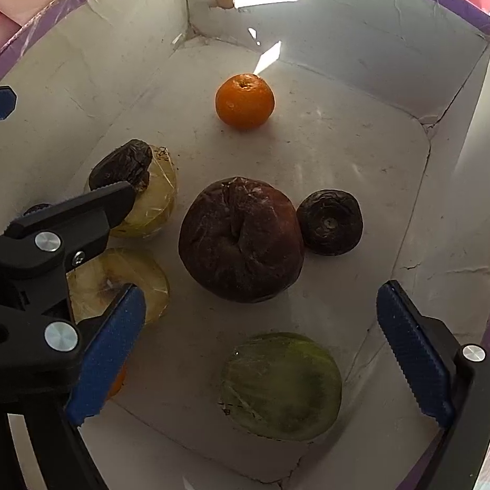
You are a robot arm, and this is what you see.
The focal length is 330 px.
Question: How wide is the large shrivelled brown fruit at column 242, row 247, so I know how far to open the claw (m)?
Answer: I'd estimate 0.063 meters.

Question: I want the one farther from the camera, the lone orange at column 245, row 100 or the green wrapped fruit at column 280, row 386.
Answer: the lone orange

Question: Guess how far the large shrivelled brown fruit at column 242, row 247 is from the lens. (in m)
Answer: 0.148 meters.

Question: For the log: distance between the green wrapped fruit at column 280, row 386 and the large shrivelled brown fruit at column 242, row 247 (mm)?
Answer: 71 millimeters

